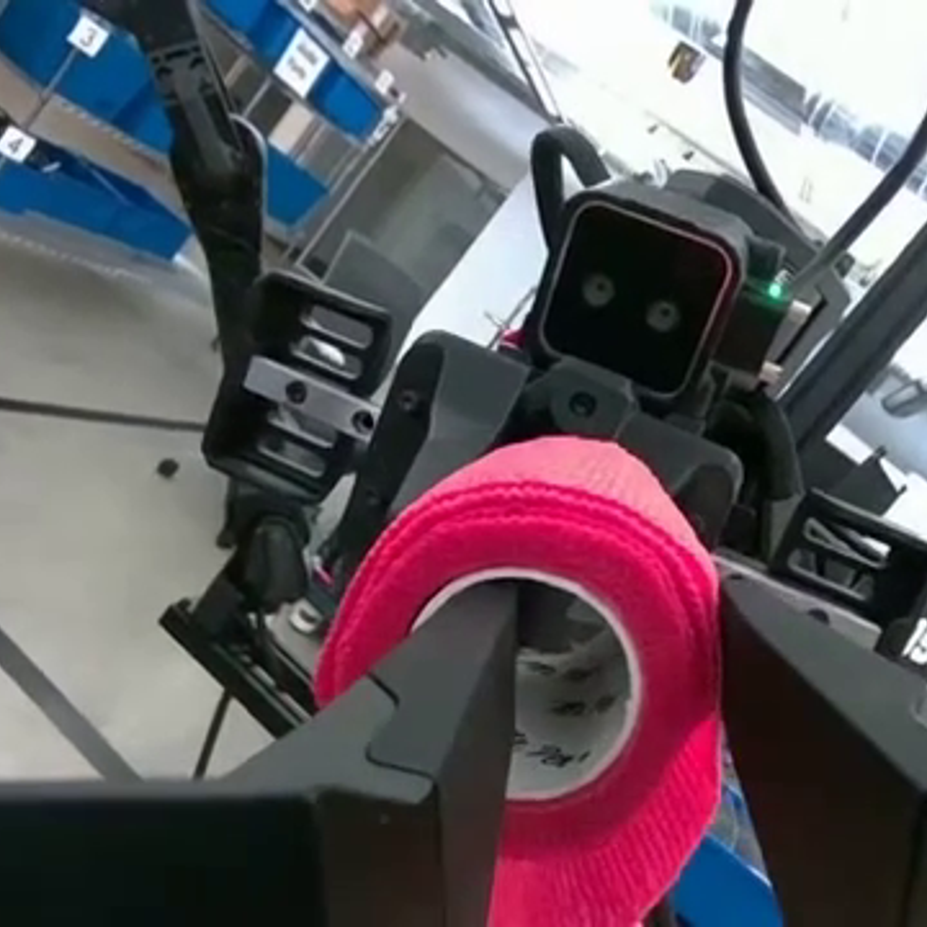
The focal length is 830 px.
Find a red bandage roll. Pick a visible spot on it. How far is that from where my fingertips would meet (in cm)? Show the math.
Where the fingertips would meet: pixel (620, 610), depth ≈ 10.9 cm
Red bandage roll: pixel (554, 516), depth ≈ 9.4 cm
Forward = object depth - fingertip depth = 9.4 - 10.9 = -1.5 cm
Right of the fingertips ≈ -0.9 cm
Down from the fingertips ≈ -1.3 cm
Straight-line distance = √(forward² + right² + down²) = √((-1.5)² + (-0.9)² + (-1.3)²) = 2.2 cm
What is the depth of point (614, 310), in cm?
21.7
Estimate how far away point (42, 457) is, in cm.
241.1
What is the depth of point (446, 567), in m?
0.10
